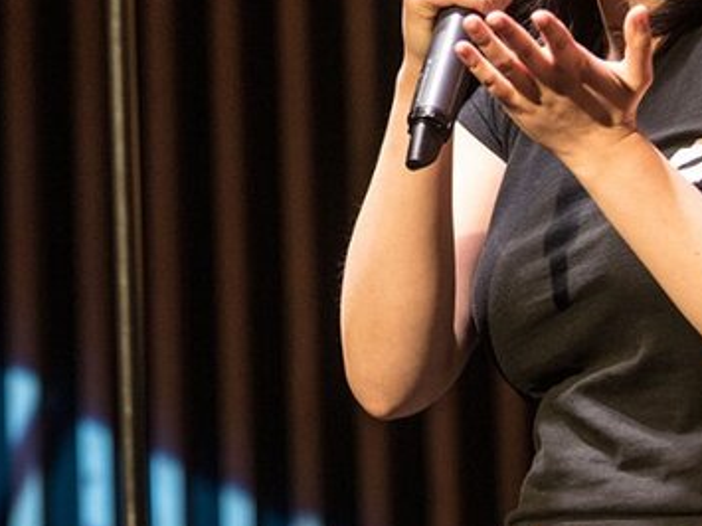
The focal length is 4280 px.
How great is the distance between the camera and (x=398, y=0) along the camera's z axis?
6.78 meters

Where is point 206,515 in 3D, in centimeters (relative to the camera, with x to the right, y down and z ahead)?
(-22, 39, 655)

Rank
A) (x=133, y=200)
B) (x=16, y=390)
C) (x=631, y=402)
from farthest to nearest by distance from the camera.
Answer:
1. (x=16, y=390)
2. (x=133, y=200)
3. (x=631, y=402)

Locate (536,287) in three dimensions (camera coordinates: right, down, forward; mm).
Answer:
(120, 16, 2773)

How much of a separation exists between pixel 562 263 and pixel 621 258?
0.10 meters

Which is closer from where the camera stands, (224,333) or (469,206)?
(469,206)

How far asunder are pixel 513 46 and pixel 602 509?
361mm

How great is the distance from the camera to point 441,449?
262 inches

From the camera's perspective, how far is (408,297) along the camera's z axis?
9.76 ft

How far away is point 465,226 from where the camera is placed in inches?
123

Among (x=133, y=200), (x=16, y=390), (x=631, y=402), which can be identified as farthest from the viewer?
(x=16, y=390)

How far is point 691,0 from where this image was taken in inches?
110

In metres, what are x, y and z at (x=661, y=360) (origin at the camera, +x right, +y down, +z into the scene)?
(0.19, 0.06, 2.60)

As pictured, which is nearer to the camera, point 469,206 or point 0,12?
point 469,206

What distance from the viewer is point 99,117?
21.5 feet

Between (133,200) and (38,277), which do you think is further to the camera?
(38,277)

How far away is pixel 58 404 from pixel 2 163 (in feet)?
1.29

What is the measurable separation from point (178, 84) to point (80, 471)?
654mm

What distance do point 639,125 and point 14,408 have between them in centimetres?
375

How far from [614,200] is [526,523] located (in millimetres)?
390

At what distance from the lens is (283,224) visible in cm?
666

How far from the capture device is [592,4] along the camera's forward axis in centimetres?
655

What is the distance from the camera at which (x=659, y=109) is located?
276cm
